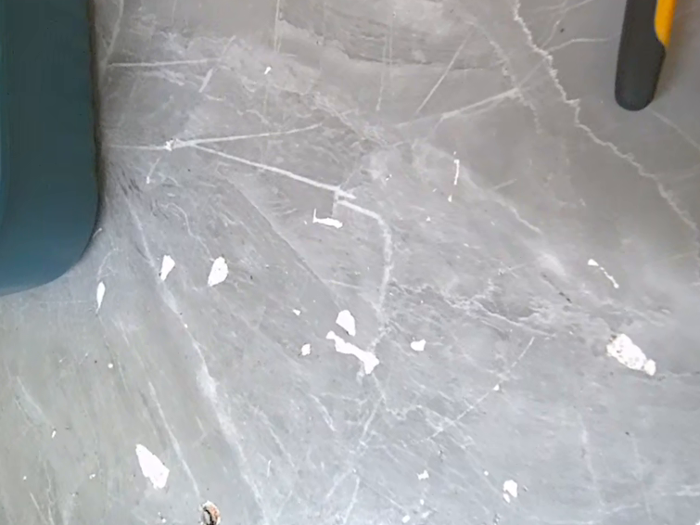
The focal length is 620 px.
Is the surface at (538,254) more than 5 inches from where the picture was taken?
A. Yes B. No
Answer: A
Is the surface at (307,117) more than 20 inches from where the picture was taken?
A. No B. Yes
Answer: A
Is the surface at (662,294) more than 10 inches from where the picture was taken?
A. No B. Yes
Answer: A
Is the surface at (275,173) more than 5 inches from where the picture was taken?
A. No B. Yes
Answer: B
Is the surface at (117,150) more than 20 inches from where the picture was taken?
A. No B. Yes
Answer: A
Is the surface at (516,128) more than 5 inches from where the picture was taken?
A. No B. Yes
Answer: B
